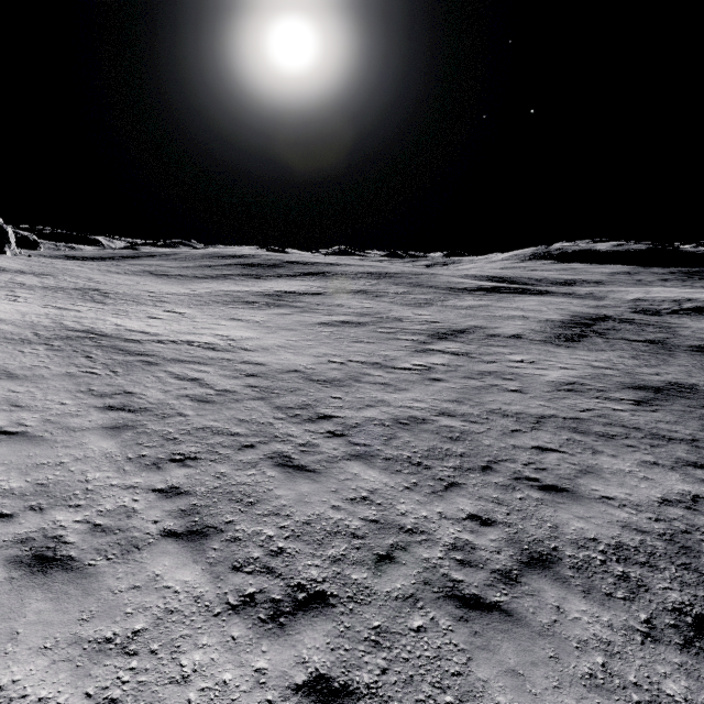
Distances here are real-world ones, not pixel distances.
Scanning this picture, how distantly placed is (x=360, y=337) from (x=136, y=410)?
1424 centimetres

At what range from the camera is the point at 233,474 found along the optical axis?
725cm

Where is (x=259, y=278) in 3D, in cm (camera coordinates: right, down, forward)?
(-1449, -1140, 5488)

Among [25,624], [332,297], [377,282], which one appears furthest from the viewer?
[377,282]

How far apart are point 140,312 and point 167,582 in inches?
872

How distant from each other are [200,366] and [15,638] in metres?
10.2

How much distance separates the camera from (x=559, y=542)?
6555 mm

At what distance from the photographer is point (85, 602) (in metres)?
4.36

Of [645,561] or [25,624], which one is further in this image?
[645,561]

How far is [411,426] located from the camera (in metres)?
10.4

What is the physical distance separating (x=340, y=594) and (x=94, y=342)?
14755 mm

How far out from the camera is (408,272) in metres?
69.7

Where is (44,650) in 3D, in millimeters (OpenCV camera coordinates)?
(-3318, 3223, 3799)

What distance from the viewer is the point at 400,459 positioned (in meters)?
8.70

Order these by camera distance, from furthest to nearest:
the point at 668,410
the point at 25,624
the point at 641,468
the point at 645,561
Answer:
the point at 668,410 > the point at 641,468 > the point at 645,561 > the point at 25,624

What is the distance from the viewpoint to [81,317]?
63.4 feet

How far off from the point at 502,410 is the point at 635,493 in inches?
176

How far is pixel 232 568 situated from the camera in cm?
521

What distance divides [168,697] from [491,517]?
5.79 m

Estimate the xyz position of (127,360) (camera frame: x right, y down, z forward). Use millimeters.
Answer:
(-8308, 305, 13000)

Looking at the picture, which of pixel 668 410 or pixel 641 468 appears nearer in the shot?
pixel 641 468

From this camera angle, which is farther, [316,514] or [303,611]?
[316,514]

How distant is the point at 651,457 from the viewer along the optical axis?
9969 millimetres
